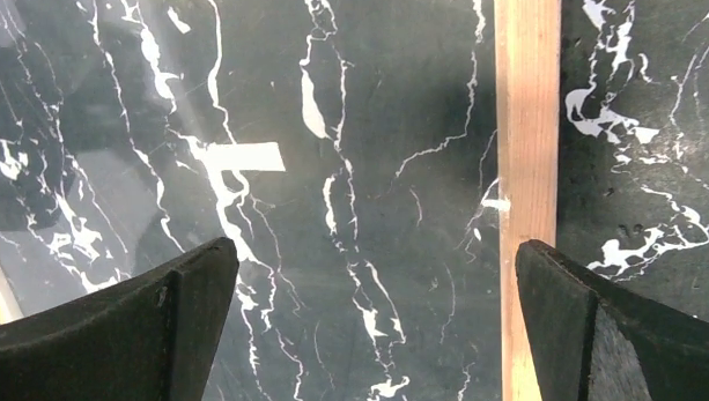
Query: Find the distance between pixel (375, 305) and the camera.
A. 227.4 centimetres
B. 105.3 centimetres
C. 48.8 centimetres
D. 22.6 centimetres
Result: D.
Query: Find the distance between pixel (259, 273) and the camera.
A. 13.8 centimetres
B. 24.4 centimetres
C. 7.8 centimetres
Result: B.
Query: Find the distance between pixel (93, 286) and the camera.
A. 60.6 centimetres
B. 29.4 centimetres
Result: B.
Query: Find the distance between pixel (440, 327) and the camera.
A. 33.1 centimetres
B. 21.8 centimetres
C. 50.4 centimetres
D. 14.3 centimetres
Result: B.
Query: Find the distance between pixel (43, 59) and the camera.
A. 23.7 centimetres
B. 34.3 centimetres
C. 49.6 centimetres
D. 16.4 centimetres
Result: A.
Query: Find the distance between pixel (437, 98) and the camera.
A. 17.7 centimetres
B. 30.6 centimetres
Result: A.
